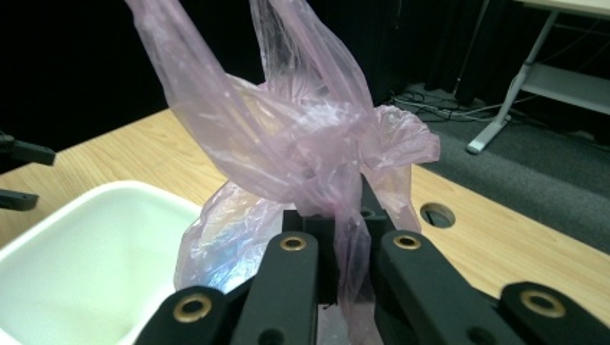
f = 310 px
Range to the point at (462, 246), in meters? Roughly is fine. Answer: 0.41 m
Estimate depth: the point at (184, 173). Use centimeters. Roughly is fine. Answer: 49 cm
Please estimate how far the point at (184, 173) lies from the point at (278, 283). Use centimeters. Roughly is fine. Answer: 47 cm
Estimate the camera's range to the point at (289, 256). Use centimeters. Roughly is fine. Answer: 7 cm
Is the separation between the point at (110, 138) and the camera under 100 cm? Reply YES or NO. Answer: YES
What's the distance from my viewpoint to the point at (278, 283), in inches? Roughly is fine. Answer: 2 in
